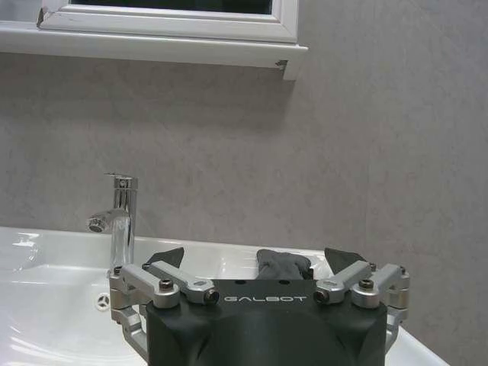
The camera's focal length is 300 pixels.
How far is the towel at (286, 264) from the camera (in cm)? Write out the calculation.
True size ≈ 10.1 cm
Opposite edges: (257, 264), (310, 264)
Apparent size = 310 − 257 = 53 px
Depth = focal length × true size ÷ apparent size = 300 × 10.1 ÷ 53 = 57.2 cm
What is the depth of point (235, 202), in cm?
63.9
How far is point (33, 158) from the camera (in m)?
0.657
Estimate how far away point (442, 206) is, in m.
0.625
